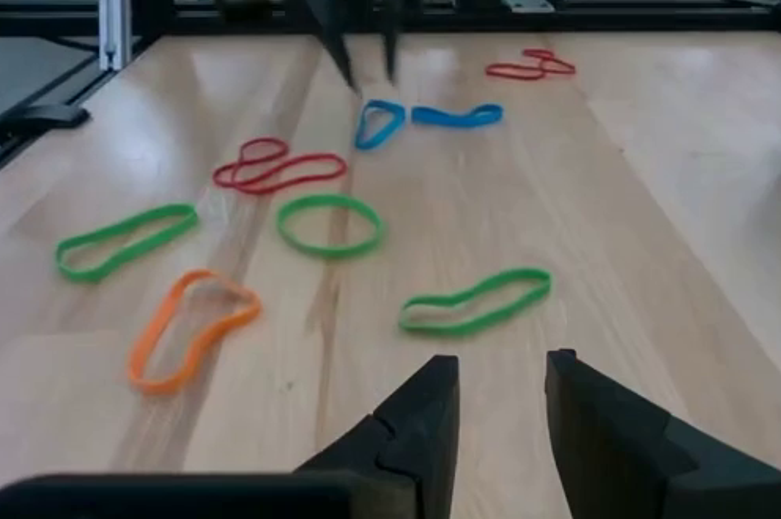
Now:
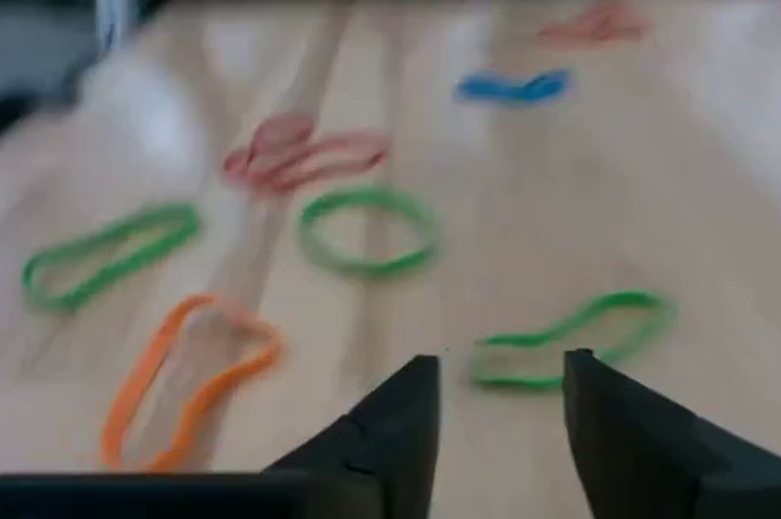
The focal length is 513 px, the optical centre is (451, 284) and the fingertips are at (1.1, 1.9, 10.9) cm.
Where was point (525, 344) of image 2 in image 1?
[444, 305]
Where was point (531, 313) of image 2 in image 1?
[450, 282]
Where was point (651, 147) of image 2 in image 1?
[564, 164]
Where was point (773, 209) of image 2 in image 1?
[651, 212]
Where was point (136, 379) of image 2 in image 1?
[152, 328]
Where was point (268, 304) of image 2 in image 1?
[251, 277]
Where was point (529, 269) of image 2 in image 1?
[454, 253]
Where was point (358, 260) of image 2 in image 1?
[322, 246]
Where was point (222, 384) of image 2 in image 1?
[218, 331]
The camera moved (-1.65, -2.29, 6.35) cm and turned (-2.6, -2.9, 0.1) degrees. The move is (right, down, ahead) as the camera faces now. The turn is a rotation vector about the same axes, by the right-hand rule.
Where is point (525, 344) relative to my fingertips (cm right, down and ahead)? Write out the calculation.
In image 1: (444, 305)
Lens distortion: small
Without the rotation = (444, 305) rotated by (2.6, 2.9, -0.1) degrees = (470, 282)
Parallax in y = 282 − 344 = -62 px
Pixels from centre = 282 − 284 = -2 px
Depth = (focal length × move down − pixels from centre × move ahead) / parallax = (513 × (-2.29) − (-2) × 6.35) / (-62) = (-1174.77 − (-12.7)) / (-62) = -1162.07 / (-62) = 18.7 cm
Right of the camera = (x − centre x) × depth / focal length = (525 − 451) × 18.7 / 513 = 2.7 cm
Down from the camera = (y − centre y) × depth / focal length = (344 − 284) × 18.7 / 513 = 2.2 cm
From the fingertips = (right, down, depth) − fingertips = (2.7, 2.2, 18.7) − (1.1, 1.9, 10.9) = (1.6, 0.3, 7.8) cm
Would the fingertips close on that exact spot? no
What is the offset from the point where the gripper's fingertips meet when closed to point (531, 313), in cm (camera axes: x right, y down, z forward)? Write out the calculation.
In image 1: (450, 282)
Lens distortion: small
Without the rotation = (450, 282) rotated by (2.6, 2.9, -0.1) degrees = (476, 259)
Parallax in x = 476 − 531 = -55 px
Pixels from centre = 476 − 451 = 25 px
Depth = (focal length × move right − pixels from centre × move ahead) / parallax = (513 × (-1.65) − 25 × 6.35) / (-55) = (-846.45 − 158.75) / (-55) = -1005.2 / (-55) = 18.3 cm
Right of the camera = (x − centre x) × depth / focal length = (531 − 451) × 18.3 / 513 = 2.9 cm
Down from the camera = (y − centre y) × depth / focal length = (313 − 284) × 18.3 / 513 = 1.0 cm
From the fingertips = (right, down, depth) − fingertips = (2.9, 1.0, 18.3) − (1.1, 1.9, 10.9) = (1.8, -0.9, 7.4) cm
Would the fingertips close on that exact spot? no
